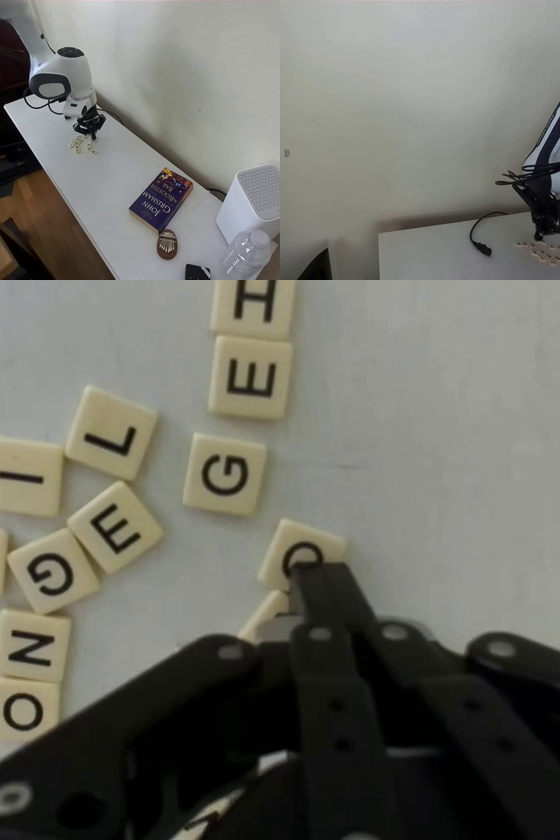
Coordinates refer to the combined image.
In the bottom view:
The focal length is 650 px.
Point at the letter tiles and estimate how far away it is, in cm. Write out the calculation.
Pixel: (117, 527)
Edges: (86, 550), (145, 506)
Size in the image = √((145 - 86)² + (550 - 506)²) = 74 px
True size ≈ 2.0 cm
Depth = focal length × true size / size in the image = 650 × 2.0 / 74 = 17.6 cm
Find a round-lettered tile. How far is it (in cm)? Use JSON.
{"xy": [293, 547], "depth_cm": 17.6}
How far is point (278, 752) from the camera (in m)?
0.128
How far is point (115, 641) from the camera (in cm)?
18.1
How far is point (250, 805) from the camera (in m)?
0.087
